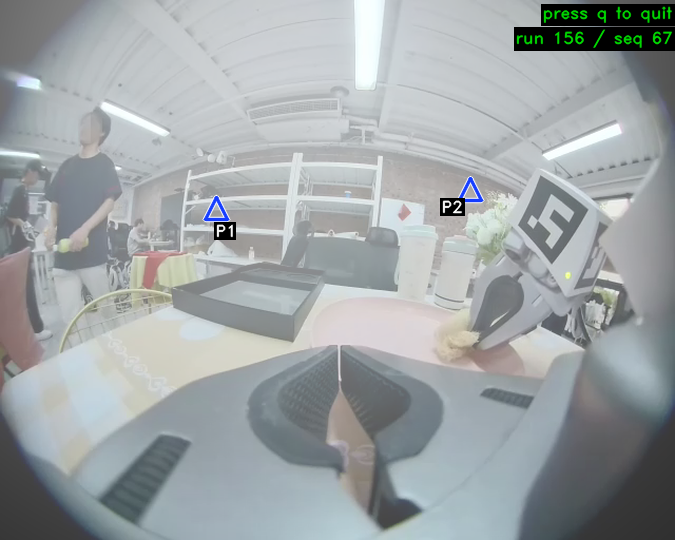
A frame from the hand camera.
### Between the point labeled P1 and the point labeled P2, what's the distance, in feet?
About 14.6 feet.

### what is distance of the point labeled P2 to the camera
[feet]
About 6.8 feet.

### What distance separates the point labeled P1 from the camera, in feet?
About 7.8 feet.

